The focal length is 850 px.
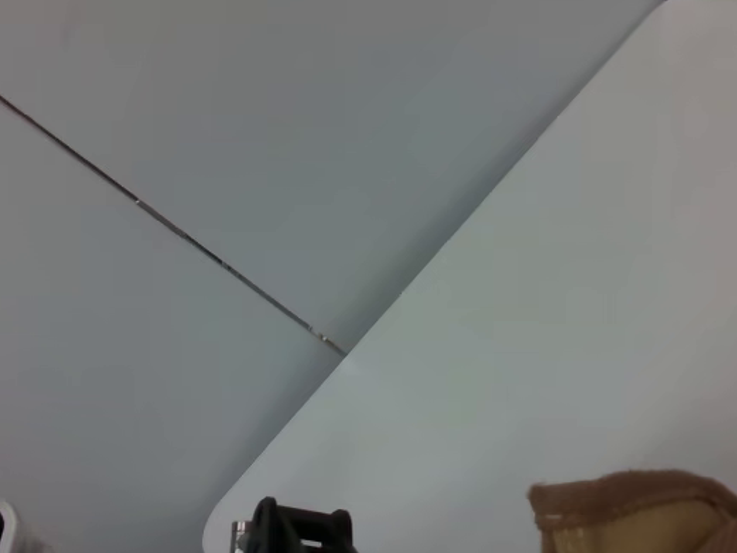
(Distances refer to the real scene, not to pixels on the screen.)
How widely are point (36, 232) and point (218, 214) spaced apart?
0.133 metres

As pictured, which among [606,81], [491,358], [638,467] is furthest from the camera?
[606,81]

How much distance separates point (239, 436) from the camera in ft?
2.452

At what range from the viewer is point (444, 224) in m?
0.738

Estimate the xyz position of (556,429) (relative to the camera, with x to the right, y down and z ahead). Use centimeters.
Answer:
(11.1, 9.0, 50.8)

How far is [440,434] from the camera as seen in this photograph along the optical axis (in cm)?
57.6

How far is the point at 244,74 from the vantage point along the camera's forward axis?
2.089 feet

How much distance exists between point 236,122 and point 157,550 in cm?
38.7

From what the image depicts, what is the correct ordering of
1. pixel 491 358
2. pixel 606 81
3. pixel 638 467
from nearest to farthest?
pixel 638 467, pixel 491 358, pixel 606 81

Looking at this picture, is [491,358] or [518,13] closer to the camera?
[491,358]

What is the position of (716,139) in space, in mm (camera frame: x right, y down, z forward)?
(222, -88, 551)

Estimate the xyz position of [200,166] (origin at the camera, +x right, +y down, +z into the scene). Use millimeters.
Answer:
(-128, -84, 651)

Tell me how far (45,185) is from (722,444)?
474 millimetres

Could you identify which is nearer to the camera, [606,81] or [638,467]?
[638,467]

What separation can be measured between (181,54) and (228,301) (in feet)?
0.654

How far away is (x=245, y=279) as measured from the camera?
0.700 metres

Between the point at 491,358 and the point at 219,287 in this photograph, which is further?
the point at 219,287

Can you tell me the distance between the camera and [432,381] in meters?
0.613

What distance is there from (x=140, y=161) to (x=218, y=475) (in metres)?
0.289

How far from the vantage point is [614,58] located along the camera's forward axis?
0.688 m

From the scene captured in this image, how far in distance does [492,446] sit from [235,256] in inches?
10.56

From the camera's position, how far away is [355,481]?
61.0cm

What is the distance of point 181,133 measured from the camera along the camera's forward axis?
0.638 metres
